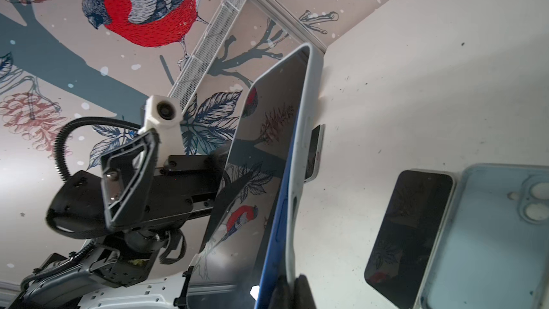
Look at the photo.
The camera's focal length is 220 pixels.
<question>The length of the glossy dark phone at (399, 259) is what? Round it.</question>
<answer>15cm</answer>
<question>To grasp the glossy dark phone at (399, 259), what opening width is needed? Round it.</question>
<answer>6cm</answer>
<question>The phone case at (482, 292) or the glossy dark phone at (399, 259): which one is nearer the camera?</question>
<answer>the phone case</answer>
